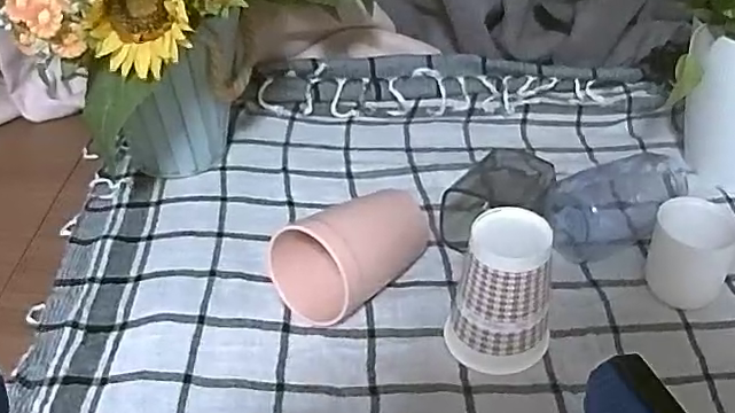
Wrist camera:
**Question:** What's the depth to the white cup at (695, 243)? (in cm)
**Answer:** 44.3

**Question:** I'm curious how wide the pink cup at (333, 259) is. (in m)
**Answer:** 0.065

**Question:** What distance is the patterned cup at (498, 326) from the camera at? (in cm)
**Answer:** 41.4

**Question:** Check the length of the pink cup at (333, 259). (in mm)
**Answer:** 120

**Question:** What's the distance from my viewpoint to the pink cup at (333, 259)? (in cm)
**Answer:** 47.9

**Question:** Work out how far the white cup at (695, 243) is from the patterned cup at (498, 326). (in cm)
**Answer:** 16.8

